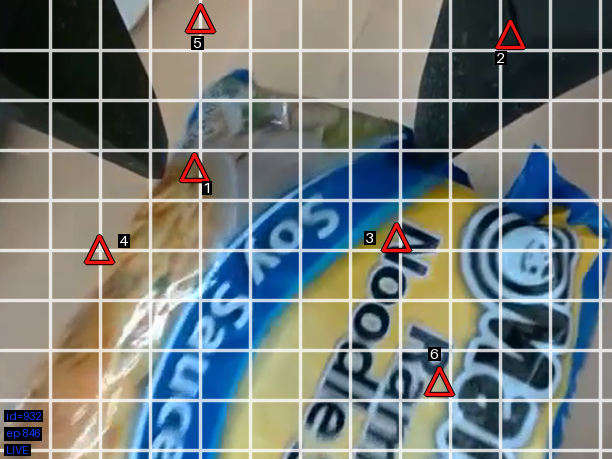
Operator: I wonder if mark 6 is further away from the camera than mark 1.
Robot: no
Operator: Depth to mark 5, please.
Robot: 16.5 centimeters
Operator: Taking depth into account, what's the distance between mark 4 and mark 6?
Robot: 11.4 centimeters
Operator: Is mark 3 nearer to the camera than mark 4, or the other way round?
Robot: mark 3
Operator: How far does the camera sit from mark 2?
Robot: 5.8 centimeters
